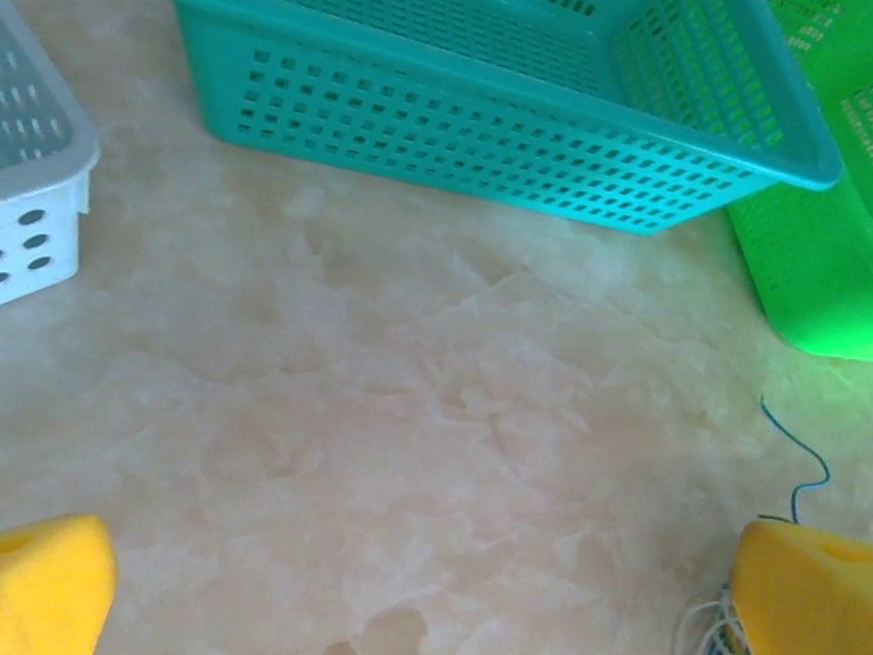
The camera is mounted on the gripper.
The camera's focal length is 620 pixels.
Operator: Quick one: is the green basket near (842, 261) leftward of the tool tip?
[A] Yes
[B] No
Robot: B
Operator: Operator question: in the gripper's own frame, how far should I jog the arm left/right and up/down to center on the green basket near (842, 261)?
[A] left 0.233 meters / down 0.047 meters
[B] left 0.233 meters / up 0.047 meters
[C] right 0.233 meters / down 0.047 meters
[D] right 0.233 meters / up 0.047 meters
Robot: C
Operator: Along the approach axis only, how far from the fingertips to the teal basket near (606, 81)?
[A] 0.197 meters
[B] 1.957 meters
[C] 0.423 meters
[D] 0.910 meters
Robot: C
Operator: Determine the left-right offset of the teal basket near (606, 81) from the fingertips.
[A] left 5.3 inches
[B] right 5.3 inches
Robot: B
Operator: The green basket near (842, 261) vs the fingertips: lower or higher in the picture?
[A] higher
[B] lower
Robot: A
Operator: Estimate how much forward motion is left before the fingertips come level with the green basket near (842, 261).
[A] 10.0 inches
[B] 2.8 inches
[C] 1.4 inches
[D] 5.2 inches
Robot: A
